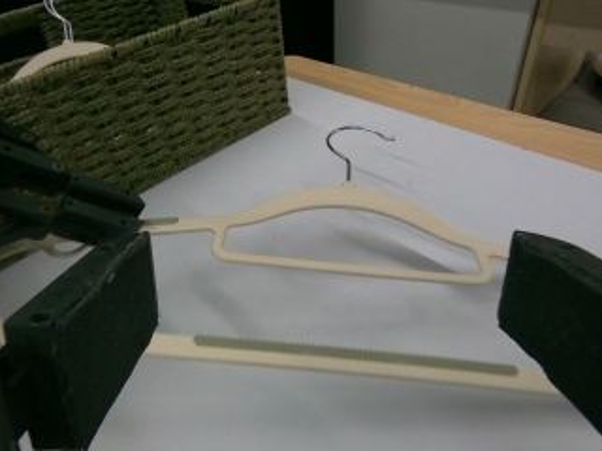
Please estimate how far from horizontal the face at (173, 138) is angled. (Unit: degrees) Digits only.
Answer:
90
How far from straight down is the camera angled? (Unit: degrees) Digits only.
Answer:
48
